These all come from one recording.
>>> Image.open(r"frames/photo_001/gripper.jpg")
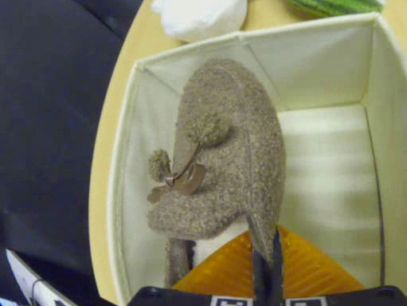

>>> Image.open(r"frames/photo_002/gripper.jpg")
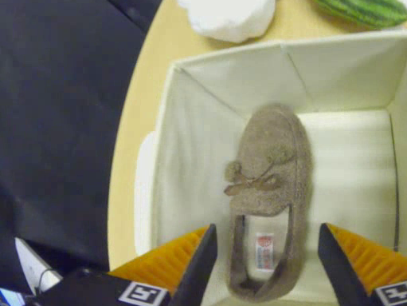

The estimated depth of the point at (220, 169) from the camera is 0.262 metres.
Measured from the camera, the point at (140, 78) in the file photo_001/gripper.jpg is 0.208 metres away.
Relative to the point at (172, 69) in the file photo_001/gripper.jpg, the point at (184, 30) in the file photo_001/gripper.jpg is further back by 0.114 metres.
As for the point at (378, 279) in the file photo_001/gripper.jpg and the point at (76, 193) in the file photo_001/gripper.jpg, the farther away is the point at (76, 193) in the file photo_001/gripper.jpg.
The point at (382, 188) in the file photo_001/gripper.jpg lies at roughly 0.208 metres from the camera.
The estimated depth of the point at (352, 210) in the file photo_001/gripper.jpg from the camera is 0.224 metres.
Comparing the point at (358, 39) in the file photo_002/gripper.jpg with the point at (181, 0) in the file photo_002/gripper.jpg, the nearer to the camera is the point at (358, 39) in the file photo_002/gripper.jpg.
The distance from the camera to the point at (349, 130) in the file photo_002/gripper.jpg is 0.258 metres.
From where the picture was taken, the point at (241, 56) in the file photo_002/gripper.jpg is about 0.186 metres away.
